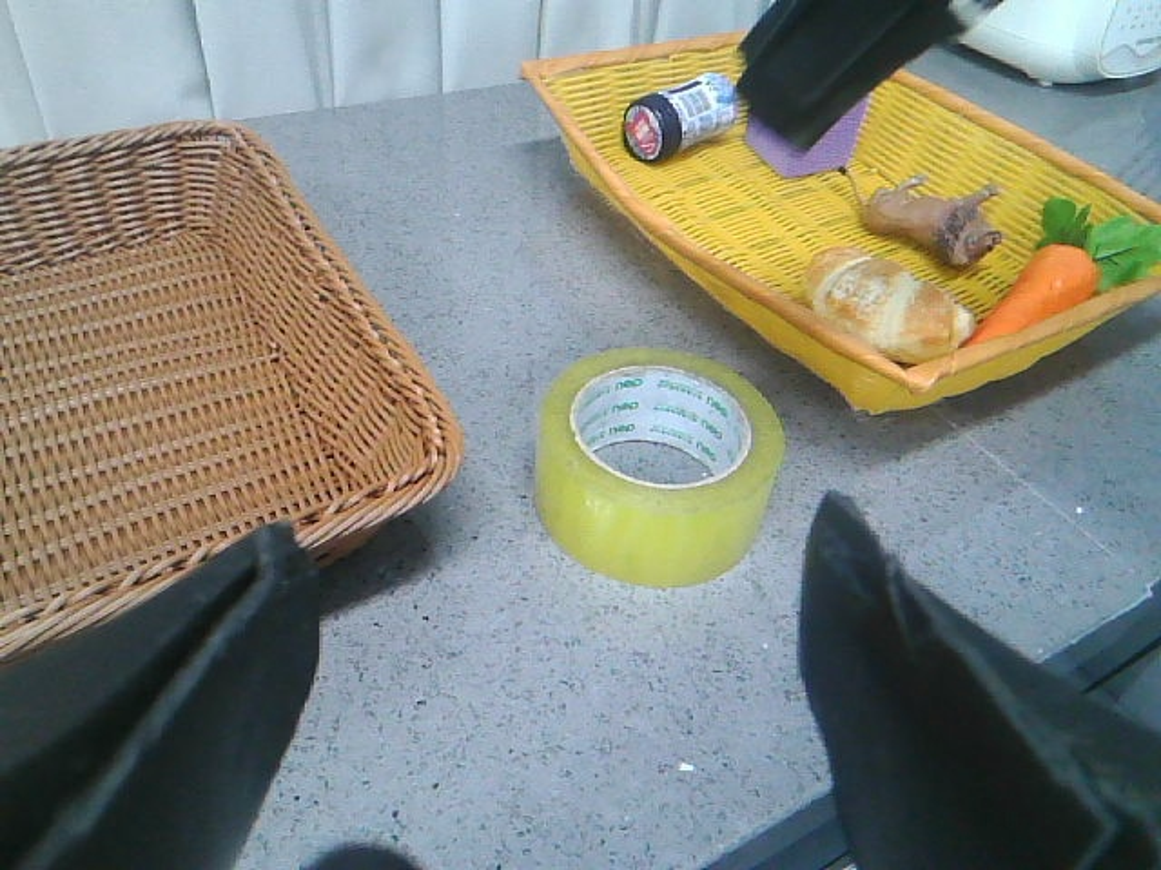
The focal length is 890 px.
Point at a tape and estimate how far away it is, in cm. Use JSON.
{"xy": [646, 533], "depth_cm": 36.6}
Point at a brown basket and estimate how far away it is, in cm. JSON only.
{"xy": [207, 381], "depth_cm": 44.8}
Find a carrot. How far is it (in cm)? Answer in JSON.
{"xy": [1058, 280], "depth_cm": 51.8}
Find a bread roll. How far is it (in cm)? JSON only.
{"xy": [904, 316], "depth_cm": 47.2}
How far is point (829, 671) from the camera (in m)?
0.103
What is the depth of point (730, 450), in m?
0.422
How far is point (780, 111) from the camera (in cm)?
29.3
